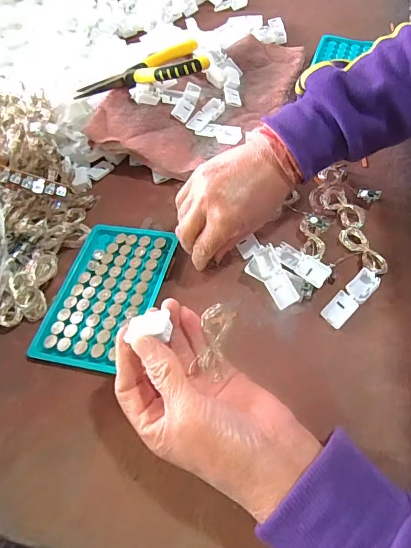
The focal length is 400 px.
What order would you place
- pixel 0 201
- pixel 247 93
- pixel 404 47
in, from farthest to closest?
pixel 247 93 > pixel 0 201 > pixel 404 47

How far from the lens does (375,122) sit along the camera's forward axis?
0.973ft

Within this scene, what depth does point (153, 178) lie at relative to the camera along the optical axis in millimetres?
446

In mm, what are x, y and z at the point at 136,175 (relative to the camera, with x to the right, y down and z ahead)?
(-77, -116, 460)

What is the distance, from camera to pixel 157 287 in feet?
1.26

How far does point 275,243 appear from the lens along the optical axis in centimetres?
37.4

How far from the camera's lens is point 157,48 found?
0.56 meters

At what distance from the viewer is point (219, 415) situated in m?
0.26

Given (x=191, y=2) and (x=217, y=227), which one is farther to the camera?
(x=191, y=2)

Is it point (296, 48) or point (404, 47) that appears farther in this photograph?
point (296, 48)

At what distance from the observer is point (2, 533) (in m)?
0.34

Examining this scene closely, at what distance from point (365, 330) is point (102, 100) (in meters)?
0.38

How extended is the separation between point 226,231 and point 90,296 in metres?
0.15

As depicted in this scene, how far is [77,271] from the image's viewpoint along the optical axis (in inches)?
16.22

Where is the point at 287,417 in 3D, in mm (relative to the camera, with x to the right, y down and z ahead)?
(54, 87, 268)

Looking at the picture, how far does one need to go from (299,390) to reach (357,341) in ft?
0.19

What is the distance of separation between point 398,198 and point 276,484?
10.55 inches

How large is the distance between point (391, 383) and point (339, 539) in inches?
4.43

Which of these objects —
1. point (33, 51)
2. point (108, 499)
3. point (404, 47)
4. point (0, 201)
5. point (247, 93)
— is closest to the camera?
point (404, 47)

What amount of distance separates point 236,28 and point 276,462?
0.55 meters

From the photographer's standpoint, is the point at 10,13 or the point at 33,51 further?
the point at 10,13

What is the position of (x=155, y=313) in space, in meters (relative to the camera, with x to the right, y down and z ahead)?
(-0.030, 0.023, 0.285)

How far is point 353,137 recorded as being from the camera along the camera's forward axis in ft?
0.99
